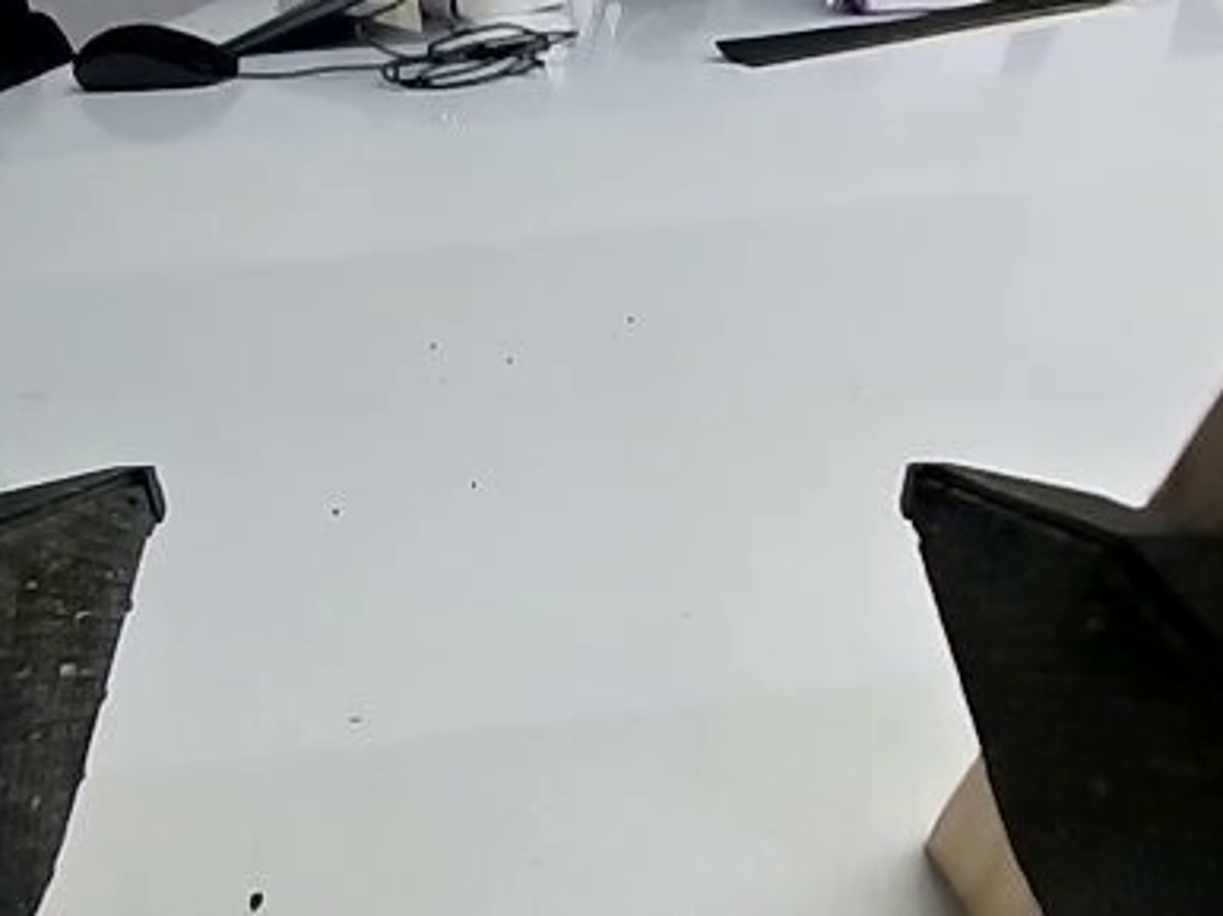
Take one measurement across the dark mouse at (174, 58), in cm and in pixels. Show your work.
Physical size: about 9.8 cm
Opposite edges: (77, 58), (236, 58)
Size in the image = 236 - 77 = 159 px
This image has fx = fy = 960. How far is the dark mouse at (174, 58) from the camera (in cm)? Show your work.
Depth = focal length * physical size / size in the image = 960 * 9.8 / 159 = 59.2 cm
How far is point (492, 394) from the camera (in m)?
0.226
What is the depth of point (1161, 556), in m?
0.066
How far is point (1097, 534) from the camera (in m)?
0.070
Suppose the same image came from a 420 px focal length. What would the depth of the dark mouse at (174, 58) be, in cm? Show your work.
Depth = focal length * physical size / size in the image = 420 * 9.8 / 159 = 25.9 cm
